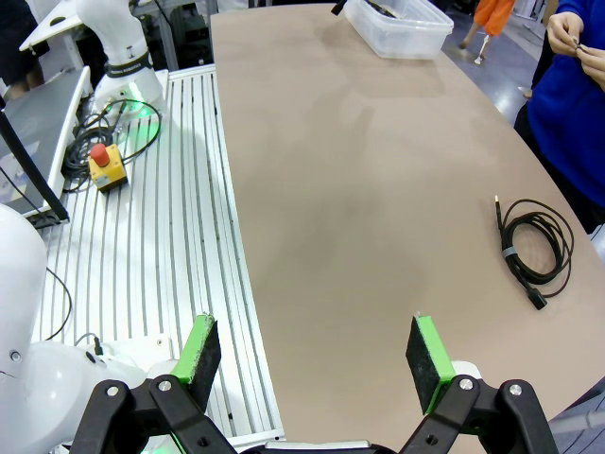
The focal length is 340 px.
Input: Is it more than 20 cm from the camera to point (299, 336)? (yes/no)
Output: Yes.
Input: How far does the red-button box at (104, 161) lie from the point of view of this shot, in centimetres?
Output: Approximately 63.2 cm.
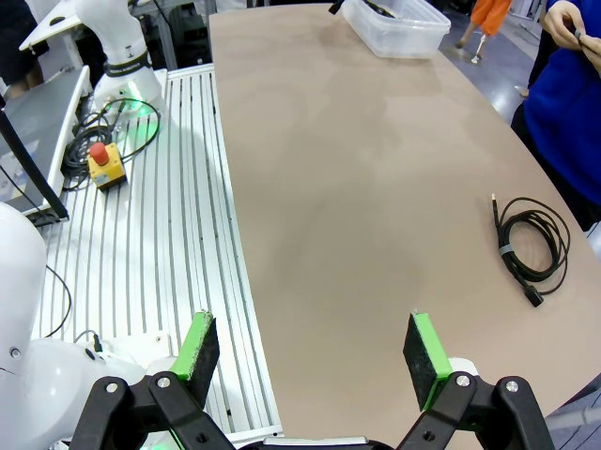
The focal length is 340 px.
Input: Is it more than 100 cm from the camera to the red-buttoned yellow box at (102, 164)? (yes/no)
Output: No.
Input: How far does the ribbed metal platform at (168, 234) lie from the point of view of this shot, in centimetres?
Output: Approximately 62.6 cm.
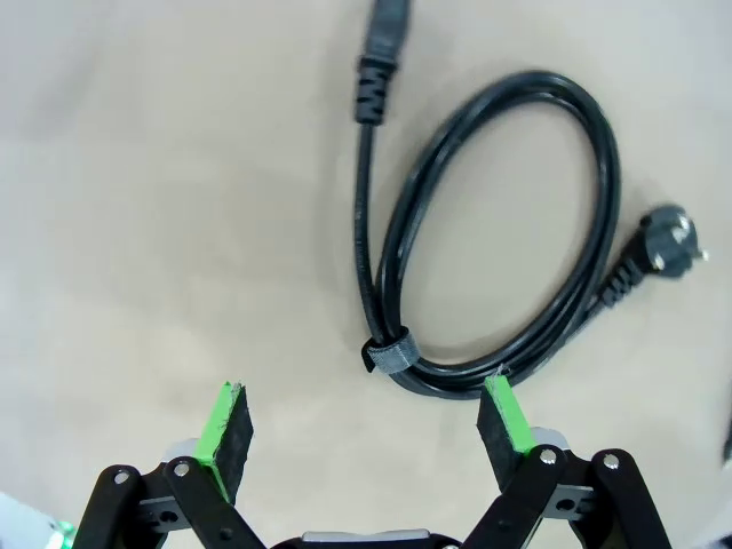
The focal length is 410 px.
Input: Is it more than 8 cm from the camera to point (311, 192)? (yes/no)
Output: Yes.
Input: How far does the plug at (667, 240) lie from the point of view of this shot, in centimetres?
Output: Approximately 15.6 cm.
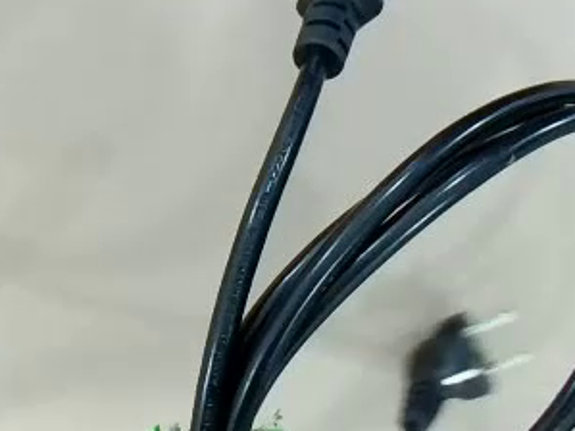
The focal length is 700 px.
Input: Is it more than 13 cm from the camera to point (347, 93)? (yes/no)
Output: Yes.
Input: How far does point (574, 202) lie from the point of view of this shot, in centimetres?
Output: Approximately 31.0 cm.
